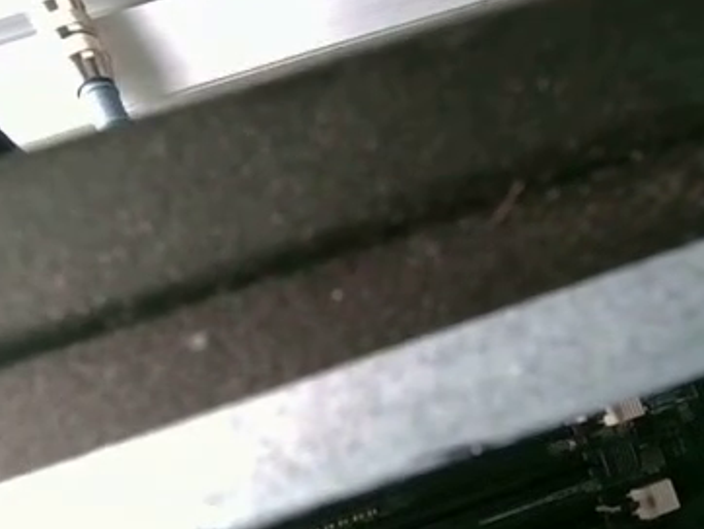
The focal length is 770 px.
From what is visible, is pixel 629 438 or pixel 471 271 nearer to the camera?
pixel 471 271

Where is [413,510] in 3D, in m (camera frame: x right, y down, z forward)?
(0.014, 0.056, 0.172)

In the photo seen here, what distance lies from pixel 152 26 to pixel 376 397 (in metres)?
0.220

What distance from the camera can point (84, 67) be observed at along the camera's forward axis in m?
0.225

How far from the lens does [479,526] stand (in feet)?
0.554

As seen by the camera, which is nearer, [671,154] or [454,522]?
[671,154]

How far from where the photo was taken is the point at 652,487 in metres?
0.152

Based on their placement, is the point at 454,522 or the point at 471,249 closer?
the point at 471,249

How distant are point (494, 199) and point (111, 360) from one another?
1.8 cm

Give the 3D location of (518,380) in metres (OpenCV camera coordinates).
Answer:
(0.007, 0.005, 0.032)

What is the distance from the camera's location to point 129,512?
0.033 meters

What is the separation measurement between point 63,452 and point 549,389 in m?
0.021

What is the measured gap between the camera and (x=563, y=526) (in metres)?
0.166

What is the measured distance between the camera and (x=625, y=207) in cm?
3.3

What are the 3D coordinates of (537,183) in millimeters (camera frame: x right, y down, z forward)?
(8, -4, 33)

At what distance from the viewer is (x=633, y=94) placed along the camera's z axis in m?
0.033

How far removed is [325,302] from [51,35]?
221 mm

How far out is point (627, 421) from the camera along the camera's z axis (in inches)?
6.23

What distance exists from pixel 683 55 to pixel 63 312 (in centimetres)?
2.9

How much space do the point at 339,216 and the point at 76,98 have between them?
21.4cm

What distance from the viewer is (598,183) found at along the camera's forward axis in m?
0.034
